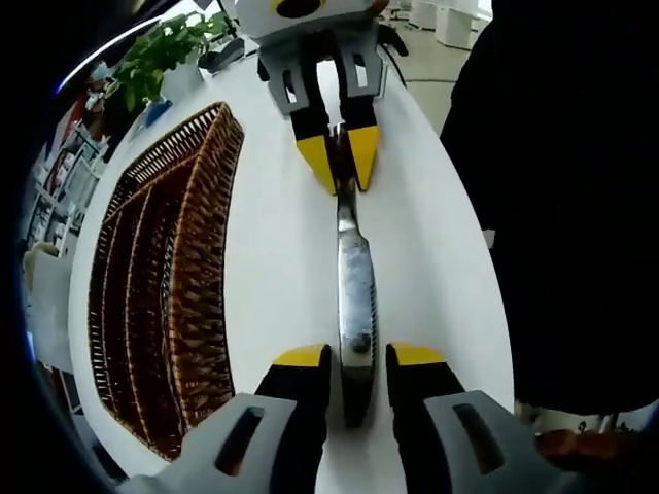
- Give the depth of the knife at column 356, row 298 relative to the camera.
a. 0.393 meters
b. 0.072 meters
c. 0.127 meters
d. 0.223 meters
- c
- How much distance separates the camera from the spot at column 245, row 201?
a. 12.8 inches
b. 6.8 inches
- b
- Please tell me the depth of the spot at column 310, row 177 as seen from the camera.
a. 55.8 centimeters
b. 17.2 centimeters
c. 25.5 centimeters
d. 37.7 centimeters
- b
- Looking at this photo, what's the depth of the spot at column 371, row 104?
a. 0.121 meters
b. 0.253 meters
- a
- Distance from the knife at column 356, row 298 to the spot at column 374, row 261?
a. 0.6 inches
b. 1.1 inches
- b
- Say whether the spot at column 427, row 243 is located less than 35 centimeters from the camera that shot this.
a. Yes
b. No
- a
